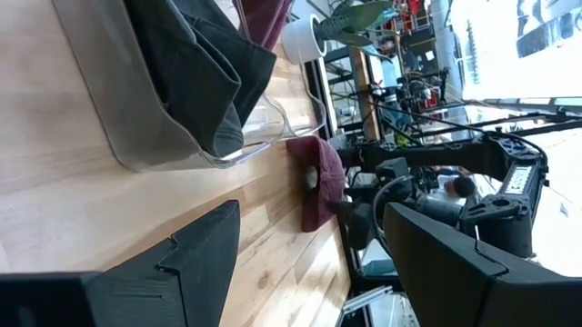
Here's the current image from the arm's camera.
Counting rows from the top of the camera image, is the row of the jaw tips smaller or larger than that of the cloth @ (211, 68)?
larger
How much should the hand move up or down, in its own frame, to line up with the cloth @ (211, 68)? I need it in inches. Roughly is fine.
up 2
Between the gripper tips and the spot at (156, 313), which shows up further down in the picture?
the spot at (156, 313)
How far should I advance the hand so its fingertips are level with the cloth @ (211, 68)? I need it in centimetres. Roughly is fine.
12
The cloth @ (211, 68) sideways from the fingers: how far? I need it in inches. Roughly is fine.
left 3
